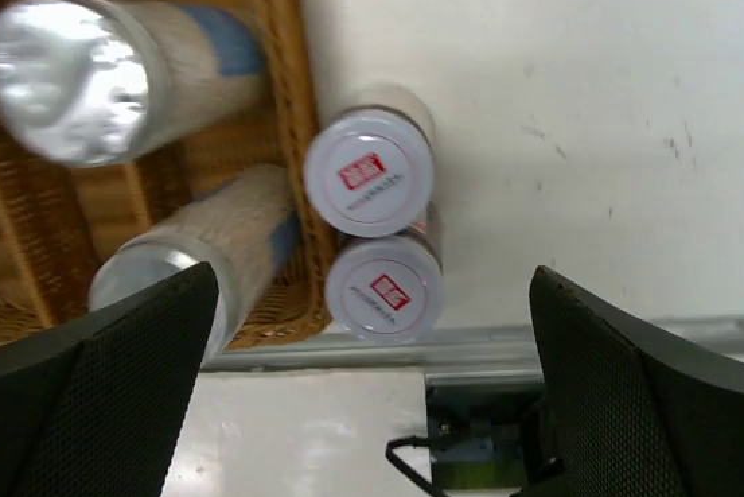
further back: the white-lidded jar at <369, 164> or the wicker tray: wicker tray
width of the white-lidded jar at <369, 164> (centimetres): 6.0
